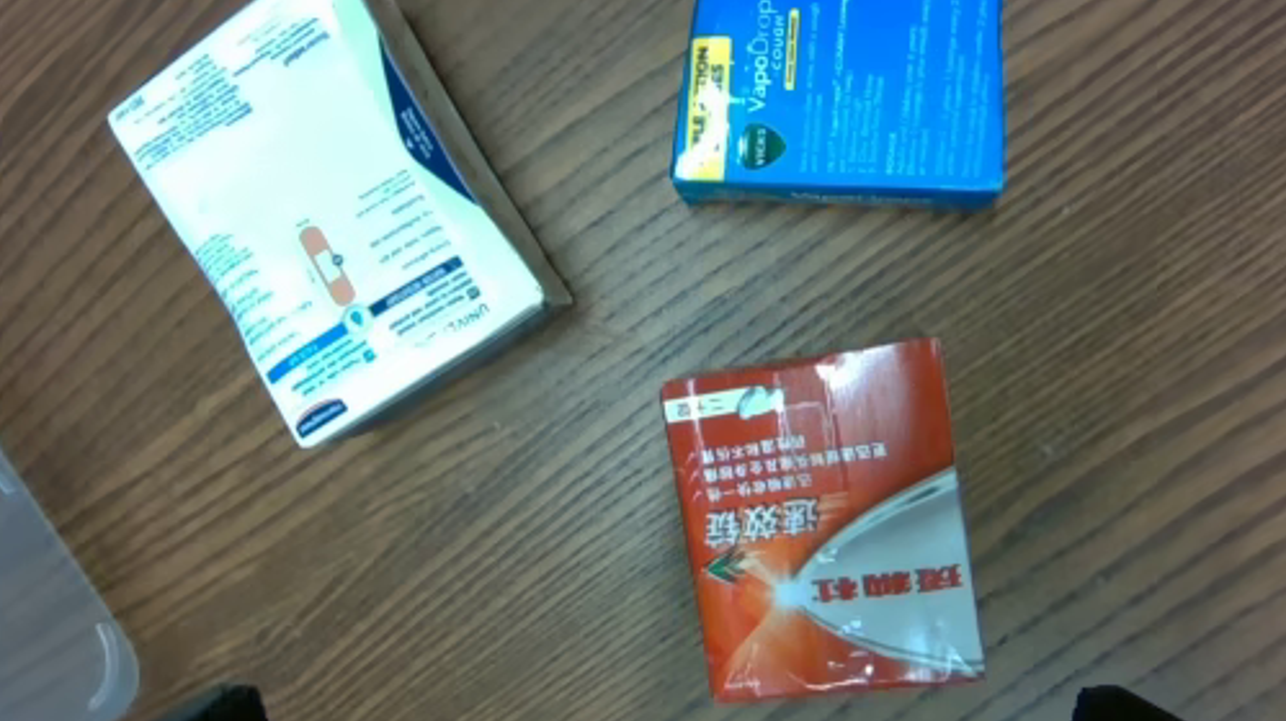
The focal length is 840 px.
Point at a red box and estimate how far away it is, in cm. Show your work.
Pixel: (807, 441)
Edge pixels: (798, 362), (852, 689)
Size in pixels = sqrt((852 - 798)**2 + (689 - 362)**2) = 331 px
True size ~ 8.6 cm
Distance from the camera = focal length * true size / size in pixels = 840 * 8.6 / 331 = 21.8 cm
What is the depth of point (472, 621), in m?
0.262
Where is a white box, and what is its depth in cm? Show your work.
Pixel: (292, 135)
Edge pixels: (227, 22), (436, 374)
Size in pixels = sqrt((436 - 227)**2 + (374 - 22)**2) = 409 px
True size ~ 10.9 cm
Distance from the camera = focal length * true size / size in pixels = 840 * 10.9 / 409 = 22.4 cm
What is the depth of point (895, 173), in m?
0.205
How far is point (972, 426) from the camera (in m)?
0.234
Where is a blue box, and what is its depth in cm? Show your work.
Pixel: (844, 96)
Edge pixels: (684, 87), (1001, 87)
Size in pixels = 1001 - 684 = 317 px
True size ~ 7.6 cm
Distance from the camera = focal length * true size / size in pixels = 840 * 7.6 / 317 = 20.1 cm
